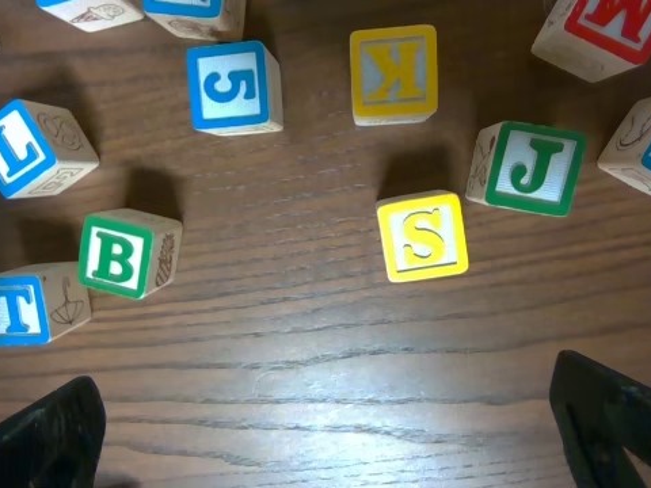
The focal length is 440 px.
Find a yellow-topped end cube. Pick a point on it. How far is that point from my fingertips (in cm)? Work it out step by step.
Where the fingertips would meet: at (312, 403), depth ≈ 9.5 cm
Yellow-topped end cube: at (393, 53), depth ≈ 15.4 cm
Ahead = object depth - fingertip depth = 15.4 - 9.5 = 5.9 cm
Right of the fingertips ≈ 2.8 cm
Down from the fingertips ≈ -10.1 cm
Total distance = √(ahead² + right² + down²) = √(5.9² + 2.8² + (-10.1)²) = 12.0 cm
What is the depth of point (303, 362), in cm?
20.7
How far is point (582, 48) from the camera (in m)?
0.15
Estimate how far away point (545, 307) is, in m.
0.19
